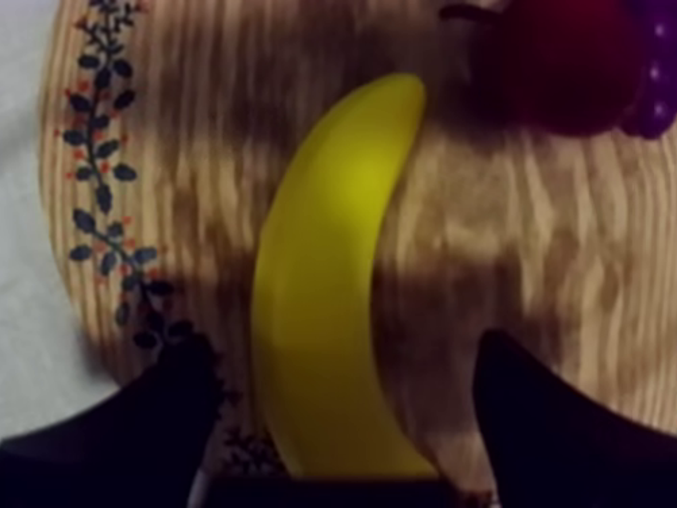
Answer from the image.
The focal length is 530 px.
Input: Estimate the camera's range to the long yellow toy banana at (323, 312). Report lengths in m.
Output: 0.126 m.
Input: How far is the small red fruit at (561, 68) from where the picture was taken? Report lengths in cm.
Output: 12.2 cm.
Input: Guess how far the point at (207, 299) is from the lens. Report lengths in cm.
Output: 15.2 cm.
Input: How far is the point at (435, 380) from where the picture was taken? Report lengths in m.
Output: 0.163 m.
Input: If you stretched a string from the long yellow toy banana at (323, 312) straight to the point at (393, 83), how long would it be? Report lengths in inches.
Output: 2.5 in.
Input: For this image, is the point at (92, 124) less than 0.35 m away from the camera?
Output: Yes.
